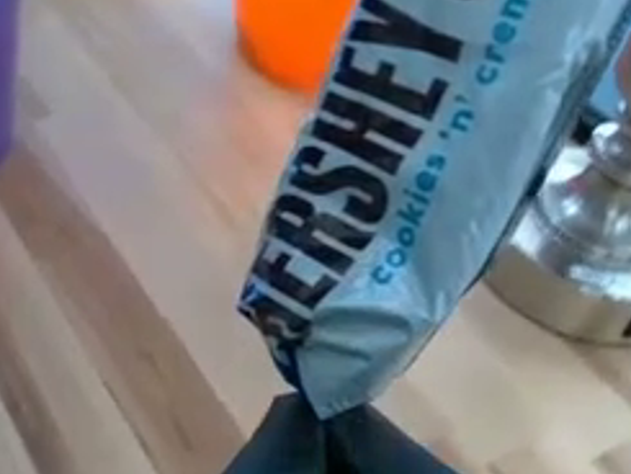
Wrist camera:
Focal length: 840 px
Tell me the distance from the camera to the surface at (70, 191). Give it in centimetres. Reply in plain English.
The surface at (70, 191) has a depth from the camera of 46.8 cm.

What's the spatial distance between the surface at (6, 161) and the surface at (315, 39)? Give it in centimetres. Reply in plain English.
The distance from the surface at (6, 161) to the surface at (315, 39) is 21.1 cm.

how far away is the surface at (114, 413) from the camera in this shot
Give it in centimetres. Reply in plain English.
Seen from the camera, the surface at (114, 413) lies at a depth of 36.5 cm.

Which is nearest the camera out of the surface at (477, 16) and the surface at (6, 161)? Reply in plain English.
In the depth comparison of the surface at (477, 16) and the surface at (6, 161), the closer one is the surface at (477, 16).

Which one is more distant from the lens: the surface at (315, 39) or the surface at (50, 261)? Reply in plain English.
Between the surface at (315, 39) and the surface at (50, 261), the more distant from the lens is the surface at (315, 39).

